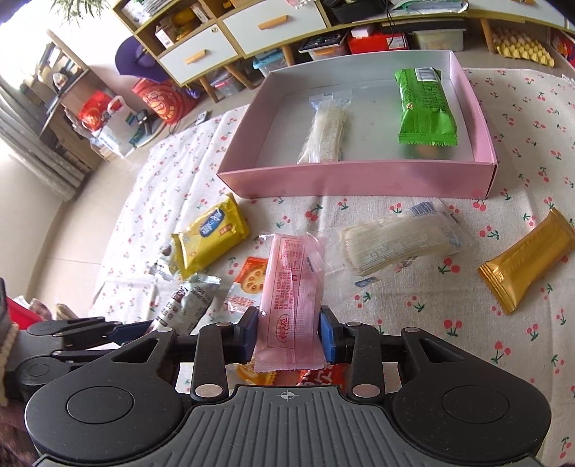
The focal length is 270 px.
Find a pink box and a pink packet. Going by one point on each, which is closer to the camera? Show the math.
Pink box: at (260, 132), depth ≈ 30.6 cm
Pink packet: at (288, 342), depth ≈ 12.3 cm
Comparison: 12.3 < 30.6
Answer: pink packet
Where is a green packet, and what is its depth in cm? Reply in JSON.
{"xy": [428, 122], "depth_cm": 19.3}
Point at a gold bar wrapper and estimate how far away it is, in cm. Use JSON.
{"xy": [510, 273], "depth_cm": 13.8}
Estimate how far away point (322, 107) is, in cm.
26.1
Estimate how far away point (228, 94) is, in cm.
115.1
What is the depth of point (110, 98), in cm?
123.3
